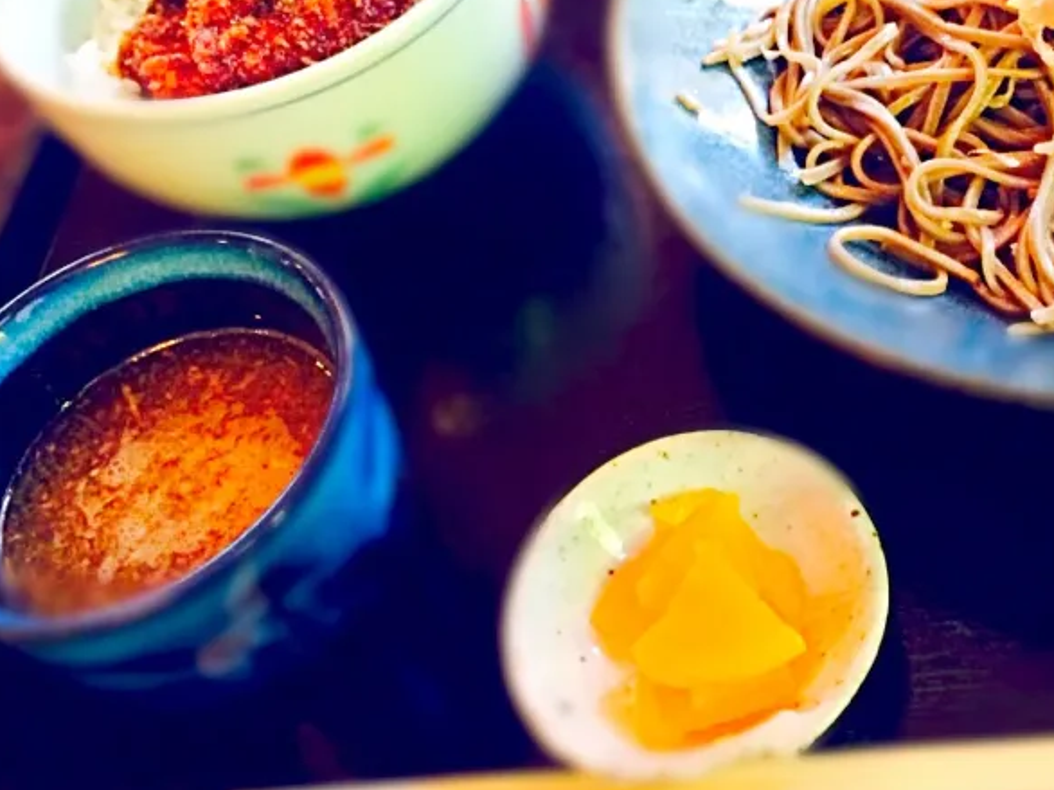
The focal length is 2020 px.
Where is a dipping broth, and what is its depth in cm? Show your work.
Location: (159, 466)
Edge pixels: (4, 585), (317, 351)
Size in the image = sqrt((317 - 4)^2 + (585 - 351)^2) = 391 px
True size ≈ 7.5 cm
Depth = focal length * true size / size in the image = 2020 * 7.5 / 391 = 38.7 cm
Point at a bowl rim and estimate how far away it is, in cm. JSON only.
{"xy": [308, 74], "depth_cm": 38.6}
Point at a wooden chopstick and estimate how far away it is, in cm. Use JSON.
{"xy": [828, 787], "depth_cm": 34.0}
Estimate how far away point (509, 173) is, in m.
0.449
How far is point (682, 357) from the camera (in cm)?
41.5
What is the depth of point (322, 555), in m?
0.361
